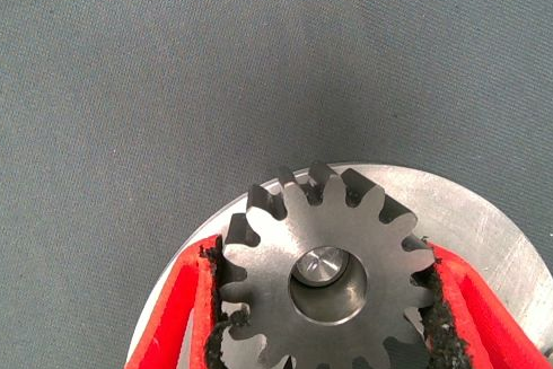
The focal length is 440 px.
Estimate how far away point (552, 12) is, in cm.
14.0
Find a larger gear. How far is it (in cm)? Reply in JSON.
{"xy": [334, 323], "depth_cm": 8.4}
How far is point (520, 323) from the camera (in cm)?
13.9
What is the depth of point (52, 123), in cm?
12.5
